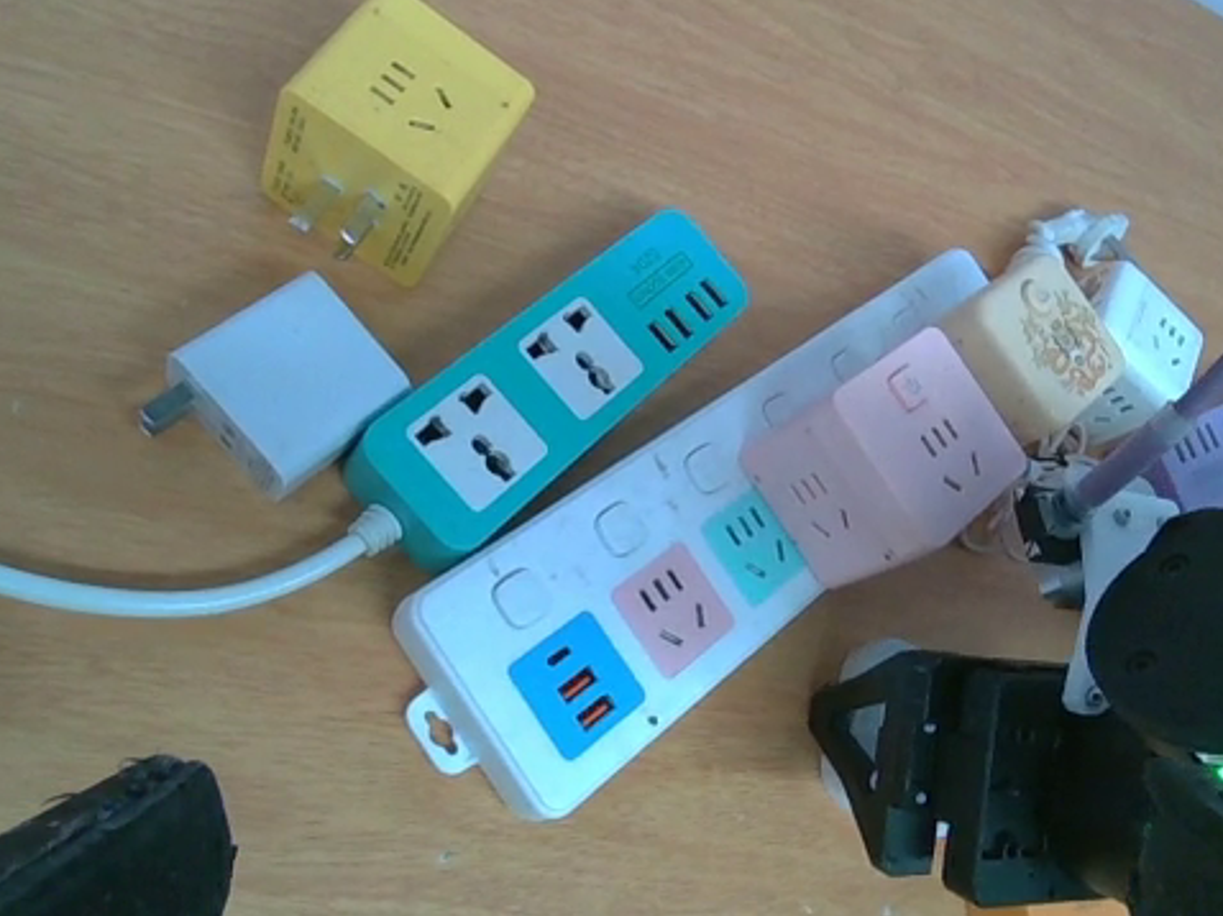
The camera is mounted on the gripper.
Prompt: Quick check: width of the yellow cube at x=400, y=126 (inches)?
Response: approximately 2.3 in

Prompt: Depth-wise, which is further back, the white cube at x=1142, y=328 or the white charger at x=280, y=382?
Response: the white cube

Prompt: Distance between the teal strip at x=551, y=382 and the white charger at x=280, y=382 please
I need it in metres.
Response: approximately 0.084 m

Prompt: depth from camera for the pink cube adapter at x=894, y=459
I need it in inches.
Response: approximately 12.2 in

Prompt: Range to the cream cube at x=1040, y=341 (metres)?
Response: approximately 0.359 m

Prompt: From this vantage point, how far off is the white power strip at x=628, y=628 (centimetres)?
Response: approximately 31.5 cm

